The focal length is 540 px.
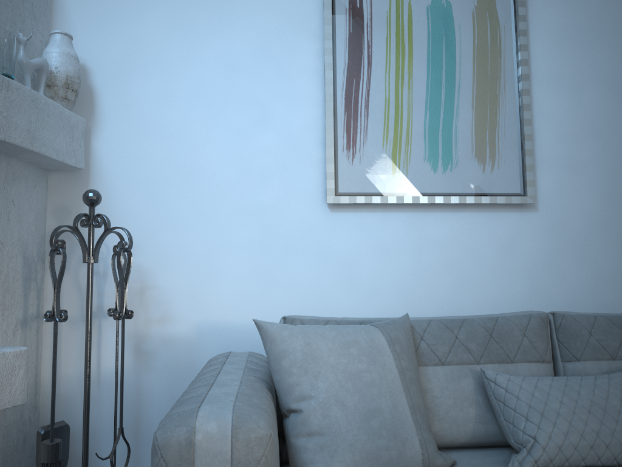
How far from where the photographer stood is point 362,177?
95.7 inches

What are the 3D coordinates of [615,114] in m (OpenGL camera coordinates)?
(1.47, 0.57, -2.59)

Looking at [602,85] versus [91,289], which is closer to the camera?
[91,289]

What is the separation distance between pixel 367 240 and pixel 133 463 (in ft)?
4.54

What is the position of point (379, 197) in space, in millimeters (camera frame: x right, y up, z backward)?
(310, 163, -2426)

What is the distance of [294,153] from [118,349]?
3.78 ft

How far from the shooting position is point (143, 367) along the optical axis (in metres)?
2.31

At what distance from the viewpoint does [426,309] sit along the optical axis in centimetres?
243

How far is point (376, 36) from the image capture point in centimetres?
250

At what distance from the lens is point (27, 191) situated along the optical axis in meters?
2.16

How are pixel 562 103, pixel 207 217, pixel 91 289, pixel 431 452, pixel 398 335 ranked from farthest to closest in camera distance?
pixel 562 103
pixel 207 217
pixel 91 289
pixel 398 335
pixel 431 452

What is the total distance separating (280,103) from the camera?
97.2 inches

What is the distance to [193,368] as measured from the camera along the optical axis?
2.33m

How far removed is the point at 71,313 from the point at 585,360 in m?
2.01

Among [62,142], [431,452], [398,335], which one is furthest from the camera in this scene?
[62,142]

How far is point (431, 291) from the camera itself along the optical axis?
2442 mm

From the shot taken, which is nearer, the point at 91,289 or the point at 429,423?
the point at 429,423

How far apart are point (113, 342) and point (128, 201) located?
2.01 ft

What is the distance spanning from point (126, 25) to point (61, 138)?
0.65 meters

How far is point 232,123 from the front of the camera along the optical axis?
244 cm

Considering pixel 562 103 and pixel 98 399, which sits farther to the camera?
pixel 562 103

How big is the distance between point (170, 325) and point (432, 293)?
117 centimetres

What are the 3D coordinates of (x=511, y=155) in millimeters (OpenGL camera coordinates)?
(928, 362, -2497)
